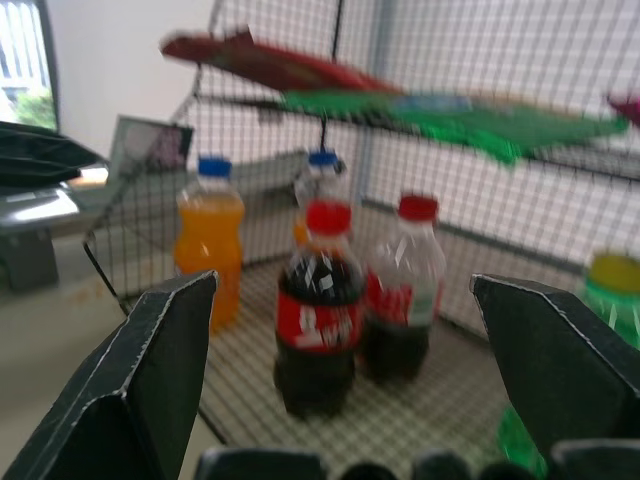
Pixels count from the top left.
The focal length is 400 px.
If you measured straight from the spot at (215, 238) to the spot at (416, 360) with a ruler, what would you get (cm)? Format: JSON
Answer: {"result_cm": 19.3}
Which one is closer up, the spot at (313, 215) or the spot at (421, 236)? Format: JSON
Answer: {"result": "spot at (313, 215)"}
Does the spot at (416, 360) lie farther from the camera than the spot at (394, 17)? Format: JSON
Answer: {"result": false}
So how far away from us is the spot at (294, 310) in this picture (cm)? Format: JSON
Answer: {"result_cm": 25.3}
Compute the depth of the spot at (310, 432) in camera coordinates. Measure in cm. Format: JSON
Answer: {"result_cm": 28.0}
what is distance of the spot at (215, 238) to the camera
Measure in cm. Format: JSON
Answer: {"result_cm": 33.1}
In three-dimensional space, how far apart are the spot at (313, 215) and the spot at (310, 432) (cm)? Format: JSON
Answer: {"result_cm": 15.5}
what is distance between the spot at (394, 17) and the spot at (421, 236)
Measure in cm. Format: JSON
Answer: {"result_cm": 71.8}
